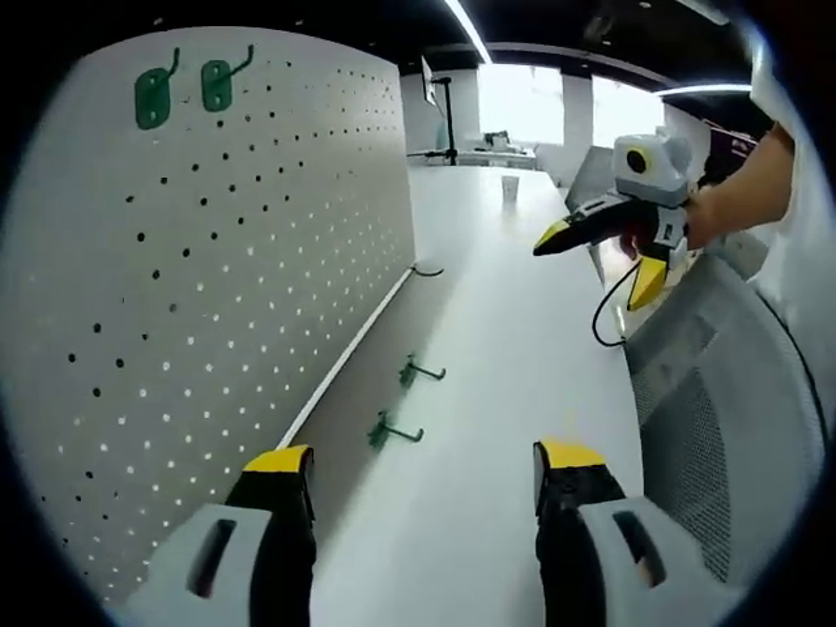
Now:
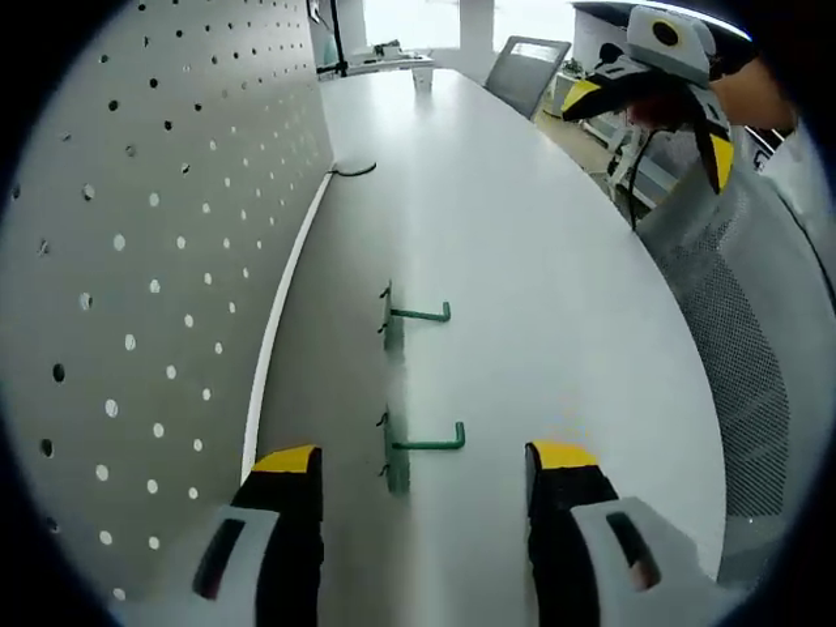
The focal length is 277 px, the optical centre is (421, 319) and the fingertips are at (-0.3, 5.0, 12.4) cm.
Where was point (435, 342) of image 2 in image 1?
[427, 389]
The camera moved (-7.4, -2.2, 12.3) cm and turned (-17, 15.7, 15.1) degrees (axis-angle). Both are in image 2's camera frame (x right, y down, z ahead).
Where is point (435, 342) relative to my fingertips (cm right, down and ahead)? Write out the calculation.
In image 1: (427, 389)
Lens distortion: small
With the camera's turn undone = (427, 389) rotated by (17, -15.7, -15.1) degrees = (358, 313)
Parallax in x = 358 - 435 = -77 px
Pixels from centre = 358 - 421 = -63 px
Depth = (focal length * move right - pixels from centre * move ahead) / parallax = (277 * (-7.4) - (-63) * 12.3) / (-77) = (-2049.8 - (-774.9)) / (-77) = -1274.9 / (-77) = 16.6 cm
Right of the camera = (x - centre x) * depth / focal length = (435 - 421) * 16.6 / 277 = 0.8 cm
Down from the camera = (y - centre y) * depth / focal length = (342 - 319) * 16.6 / 277 = 1.4 cm
Offset = (right, down, depth) - fingertips = (0.8, 1.4, 16.6) - (-0.3, 5.0, 12.4) = (1.1, -3.6, 4.2) cm
If I closed now, would that point be between the fingertips? no
